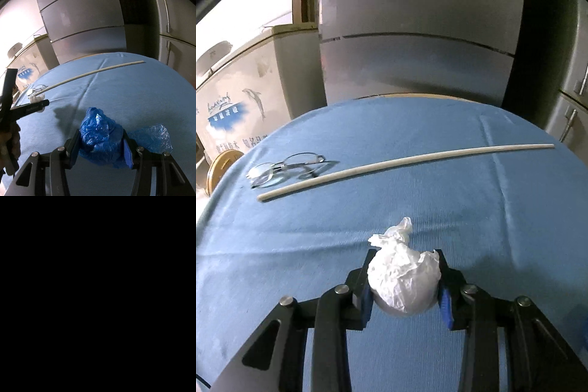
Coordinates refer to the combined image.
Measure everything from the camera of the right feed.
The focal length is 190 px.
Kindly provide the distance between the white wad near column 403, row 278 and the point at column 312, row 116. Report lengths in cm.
~37.9 cm
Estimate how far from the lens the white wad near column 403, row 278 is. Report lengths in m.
0.080 m, roughly.
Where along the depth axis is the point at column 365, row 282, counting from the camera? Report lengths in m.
That's 0.084 m.
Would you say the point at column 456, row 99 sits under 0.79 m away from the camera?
Yes.
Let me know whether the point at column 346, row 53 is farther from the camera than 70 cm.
No.
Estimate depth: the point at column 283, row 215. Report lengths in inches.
Somewhere near 7.1 in.
